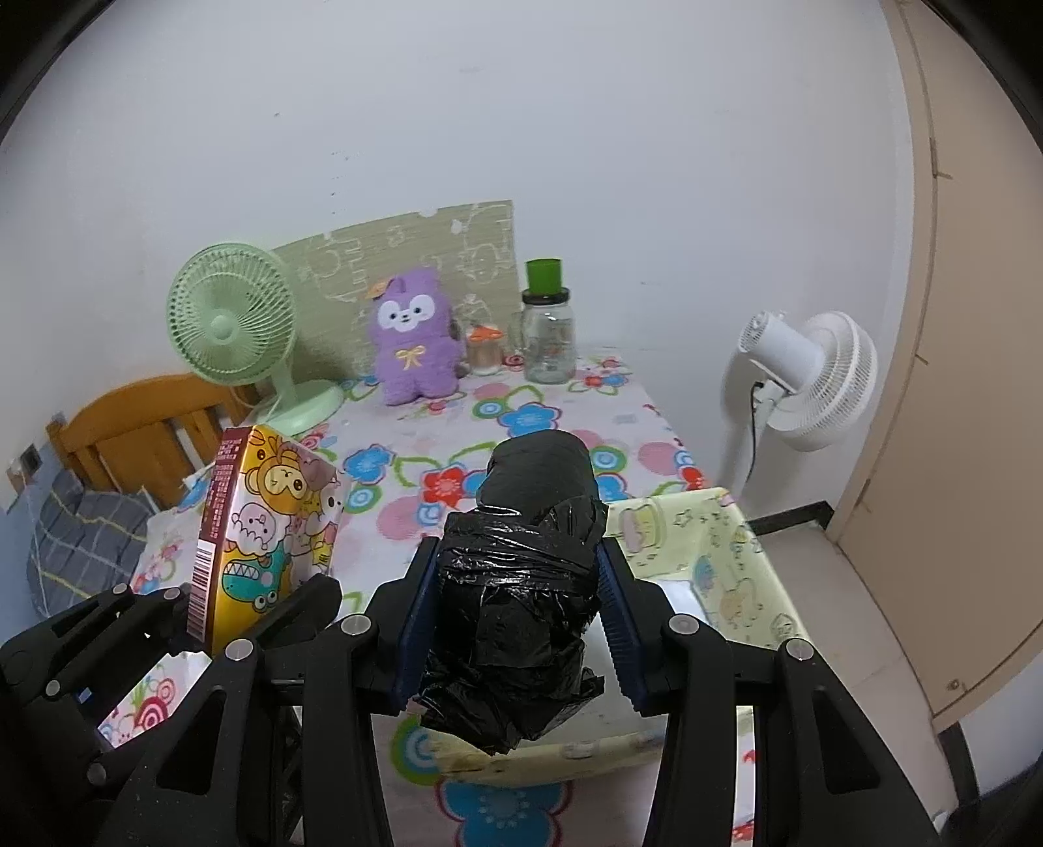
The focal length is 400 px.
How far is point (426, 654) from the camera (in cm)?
8.5
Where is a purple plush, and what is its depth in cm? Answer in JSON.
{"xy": [418, 354], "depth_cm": 57.8}
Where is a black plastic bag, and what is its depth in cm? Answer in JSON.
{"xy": [505, 674], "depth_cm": 8.9}
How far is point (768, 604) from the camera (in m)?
0.18
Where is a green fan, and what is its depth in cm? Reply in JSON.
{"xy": [229, 301], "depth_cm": 40.2}
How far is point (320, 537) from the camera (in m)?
0.12
